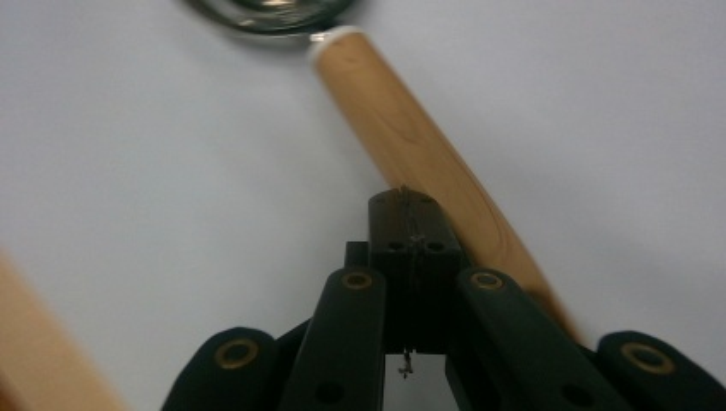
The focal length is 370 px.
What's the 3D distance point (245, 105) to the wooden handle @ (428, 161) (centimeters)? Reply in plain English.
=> ~7.4 cm
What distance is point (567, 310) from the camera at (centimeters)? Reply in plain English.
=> Close to 10.9 cm.
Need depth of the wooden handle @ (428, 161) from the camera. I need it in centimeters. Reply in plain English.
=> Approximately 9.4 cm.
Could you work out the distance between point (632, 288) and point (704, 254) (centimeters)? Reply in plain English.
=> Approximately 2.7 cm.
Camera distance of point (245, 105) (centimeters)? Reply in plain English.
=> That's 13.2 cm.
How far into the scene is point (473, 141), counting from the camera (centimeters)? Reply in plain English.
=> I'd say 12.8 cm.
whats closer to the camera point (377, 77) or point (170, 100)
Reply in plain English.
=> It's point (377, 77).
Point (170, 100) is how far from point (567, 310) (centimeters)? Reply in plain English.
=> About 14.8 cm.
